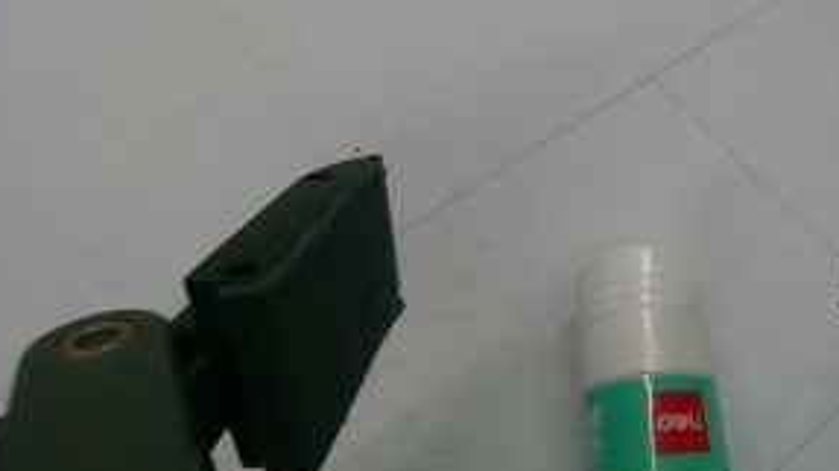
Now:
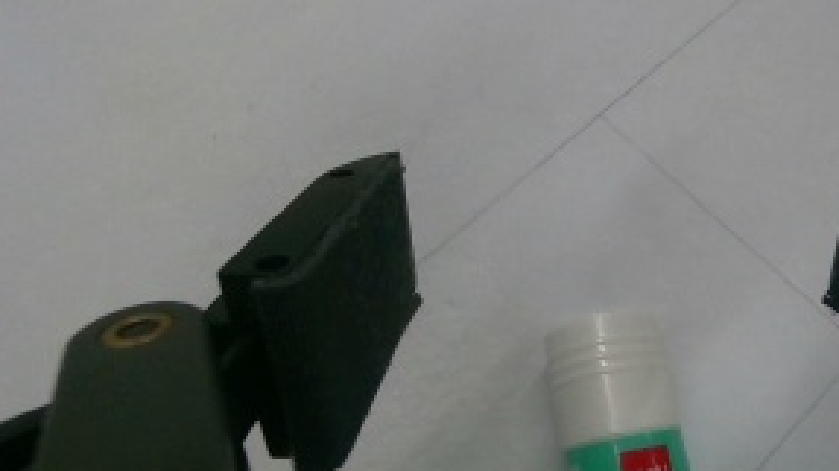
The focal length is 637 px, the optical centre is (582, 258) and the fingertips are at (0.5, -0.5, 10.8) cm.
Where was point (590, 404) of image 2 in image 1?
[621, 338]
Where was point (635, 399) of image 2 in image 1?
[671, 339]
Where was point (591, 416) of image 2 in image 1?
[622, 352]
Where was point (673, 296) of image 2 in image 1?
[717, 260]
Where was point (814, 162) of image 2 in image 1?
out of view
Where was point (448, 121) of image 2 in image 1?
[494, 70]
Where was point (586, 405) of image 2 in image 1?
[616, 340]
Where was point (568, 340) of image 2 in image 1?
[603, 272]
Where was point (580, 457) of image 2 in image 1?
[602, 398]
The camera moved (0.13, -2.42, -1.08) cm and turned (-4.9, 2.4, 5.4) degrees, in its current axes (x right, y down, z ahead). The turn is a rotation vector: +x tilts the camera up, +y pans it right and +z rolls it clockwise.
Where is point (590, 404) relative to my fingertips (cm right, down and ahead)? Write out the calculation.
In image 1: (621, 338)
Lens distortion: small
Corrected for the turn = (621, 338) rotated by (4.9, -2.4, -5.4) degrees = (599, 280)
Disparity in y = 280 − 404 = -124 px
Pixels from centre = 280 − 258 = 22 px
Depth = (focal length × move down − pixels from centre × move ahead) ÷ disparity = (637 × (-2.42) − 22 × (-1.08)) ÷ (-124) = (-1541.54 − (-23.76)) ÷ (-124) = -1517.78 ÷ (-124) = 12.2 cm
Right of the camera = (x − centre x) × depth ÷ focal length = (590 − 582) × 12.2 ÷ 637 = 0.2 cm
Down from the camera = (y − centre y) × depth ÷ focal length = (404 − 258) × 12.2 ÷ 637 = 2.8 cm
Offset = (right, down, depth) − fingertips = (0.2, 2.8, 12.2) − (0.5, -0.5, 10.8) = (-0.3, 3.3, 1.4) cm
Would the fingertips close on that exact spot? no
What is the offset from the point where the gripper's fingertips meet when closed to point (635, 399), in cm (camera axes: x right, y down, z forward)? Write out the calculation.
In image 1: (671, 339)
Lens distortion: small
Corrected for the turn = (671, 339) rotated by (4.9, -2.4, -5.4) degrees = (648, 277)
Disparity in y = 277 − 399 = -122 px
Pixels from centre = 277 − 258 = 19 px
Depth = (focal length × move down − pixels from centre × move ahead) ÷ disparity = (637 × (-2.42) − 19 × (-1.08)) ÷ (-122) = (-1541.54 − (-20.52)) ÷ (-122) = -1521.02 ÷ (-122) = 12.5 cm
Right of the camera = (x − centre x) × depth ÷ focal length = (635 − 582) × 12.5 ÷ 637 = 1.0 cm
Down from the camera = (y − centre y) × depth ÷ focal length = (399 − 258) × 12.5 ÷ 637 = 2.8 cm
Offset = (right, down, depth) − fingertips = (1.0, 2.8, 12.5) − (0.5, -0.5, 10.8) = (0.5, 3.3, 1.7) cm
Would the fingertips close on that exact spot? no
